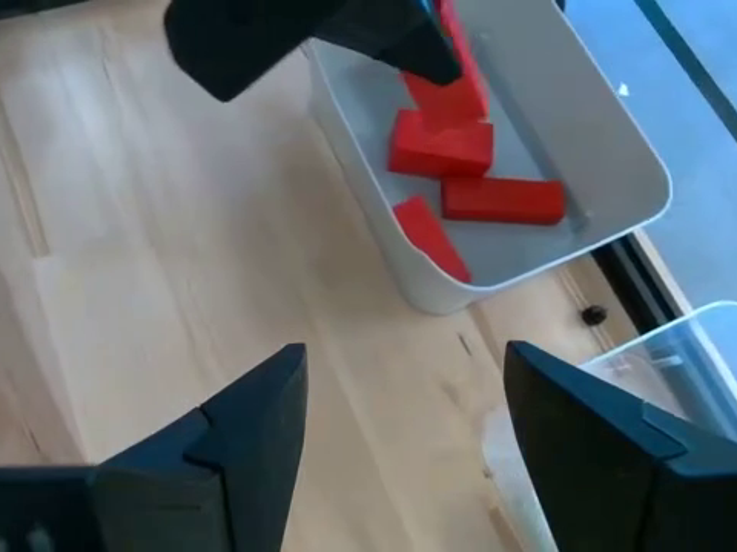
**Question:** What depth would a depth sensor at the camera report for the point at column 570, row 223?
**Answer:** 325 mm

**Question:** Find the depth of the point at column 730, row 75.
**Answer:** 1581 mm

**Question:** camera to the point at column 396, row 428 distance pls
**Answer:** 277 mm

**Question:** Between the point at column 573, row 400 and the point at column 532, row 284, which is at greater depth?
**Answer:** The point at column 532, row 284

**Question:** What's the camera depth reading for the point at column 275, row 132?
**Answer:** 325 mm

**Question:** From the camera, how far is the point at column 539, row 86?
**Answer:** 311 mm

